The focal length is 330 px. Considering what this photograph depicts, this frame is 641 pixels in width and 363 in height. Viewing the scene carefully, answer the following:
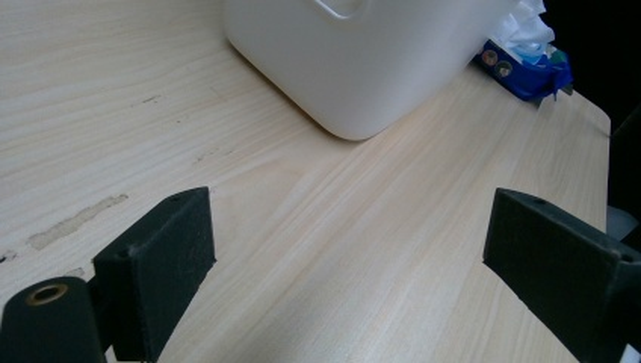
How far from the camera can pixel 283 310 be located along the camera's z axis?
169 mm

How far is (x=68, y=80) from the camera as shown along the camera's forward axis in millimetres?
207

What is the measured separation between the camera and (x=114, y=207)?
17.0 cm

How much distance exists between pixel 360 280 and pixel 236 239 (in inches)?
3.01

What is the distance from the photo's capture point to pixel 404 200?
0.247 meters

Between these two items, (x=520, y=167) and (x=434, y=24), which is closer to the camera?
(x=434, y=24)

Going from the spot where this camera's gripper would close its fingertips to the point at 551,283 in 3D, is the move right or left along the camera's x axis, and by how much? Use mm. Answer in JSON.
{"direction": "right", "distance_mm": 43}

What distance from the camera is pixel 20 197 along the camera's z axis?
6.19 inches

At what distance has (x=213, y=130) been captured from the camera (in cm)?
22.4

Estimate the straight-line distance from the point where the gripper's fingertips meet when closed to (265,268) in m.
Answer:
0.088

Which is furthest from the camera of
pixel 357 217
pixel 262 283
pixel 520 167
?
pixel 520 167

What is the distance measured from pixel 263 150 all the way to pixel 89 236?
0.370ft

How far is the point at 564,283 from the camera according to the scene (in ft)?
0.233

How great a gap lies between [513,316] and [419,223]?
8.5cm

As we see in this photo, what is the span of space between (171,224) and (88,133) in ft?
0.521

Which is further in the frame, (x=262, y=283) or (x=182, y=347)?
(x=262, y=283)

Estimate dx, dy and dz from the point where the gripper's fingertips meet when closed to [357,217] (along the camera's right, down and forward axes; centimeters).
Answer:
(1.5, 1.8, 11.0)

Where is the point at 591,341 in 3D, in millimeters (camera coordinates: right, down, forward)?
(54, 32, 65)

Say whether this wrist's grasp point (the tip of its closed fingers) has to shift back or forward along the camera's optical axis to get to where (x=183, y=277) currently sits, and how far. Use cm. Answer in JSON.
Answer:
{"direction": "back", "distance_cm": 3.3}

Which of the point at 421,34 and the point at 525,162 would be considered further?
the point at 525,162

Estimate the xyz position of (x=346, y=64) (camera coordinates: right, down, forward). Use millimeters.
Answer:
(18, -75, 211)

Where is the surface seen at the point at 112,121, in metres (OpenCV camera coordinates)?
(-0.127, -0.036, 0.200)

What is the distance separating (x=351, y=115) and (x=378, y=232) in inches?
3.32

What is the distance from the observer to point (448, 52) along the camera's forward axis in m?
0.238

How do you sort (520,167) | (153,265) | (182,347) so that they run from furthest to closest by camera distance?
(520,167), (182,347), (153,265)

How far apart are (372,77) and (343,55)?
0.023 m

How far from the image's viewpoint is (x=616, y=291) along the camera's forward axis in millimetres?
61
